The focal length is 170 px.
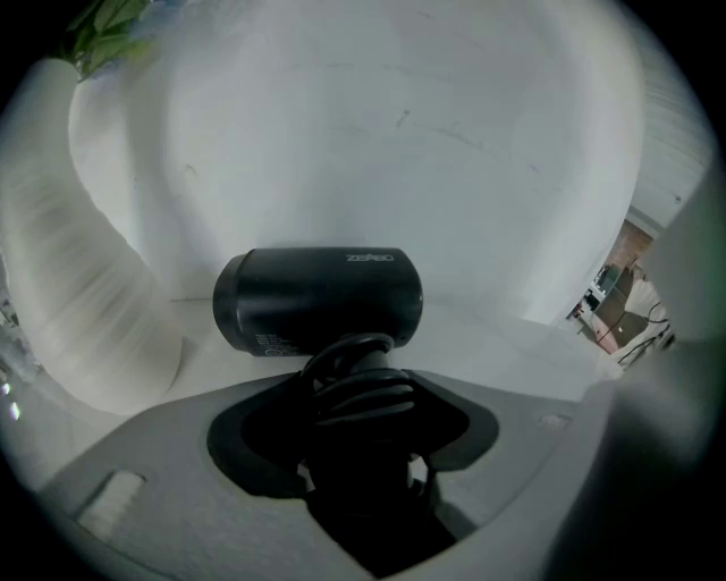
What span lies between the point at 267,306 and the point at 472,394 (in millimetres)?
126

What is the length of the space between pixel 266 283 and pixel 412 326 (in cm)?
10.2

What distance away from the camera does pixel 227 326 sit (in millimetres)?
100

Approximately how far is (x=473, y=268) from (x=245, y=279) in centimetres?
24.3

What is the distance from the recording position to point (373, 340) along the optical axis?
9.9 cm

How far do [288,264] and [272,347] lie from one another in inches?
2.29

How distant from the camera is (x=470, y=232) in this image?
17.2 cm

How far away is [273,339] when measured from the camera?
0.344 feet

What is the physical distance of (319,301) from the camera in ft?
0.347

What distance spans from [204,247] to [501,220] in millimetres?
338

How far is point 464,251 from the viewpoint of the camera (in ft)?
0.603

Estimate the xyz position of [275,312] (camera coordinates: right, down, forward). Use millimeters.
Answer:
(-56, 14, 102)

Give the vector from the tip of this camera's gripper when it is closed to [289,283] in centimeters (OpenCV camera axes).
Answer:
(-5.5, -5.8, -0.5)

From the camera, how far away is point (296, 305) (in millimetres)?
104

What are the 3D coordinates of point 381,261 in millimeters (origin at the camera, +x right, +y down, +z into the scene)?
(13, -20, 117)

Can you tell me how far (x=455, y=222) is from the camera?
0.543 feet

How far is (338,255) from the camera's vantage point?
11.5 cm

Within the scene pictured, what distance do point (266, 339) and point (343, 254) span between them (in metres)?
0.079

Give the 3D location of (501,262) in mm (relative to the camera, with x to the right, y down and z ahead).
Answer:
(198, -39, 203)
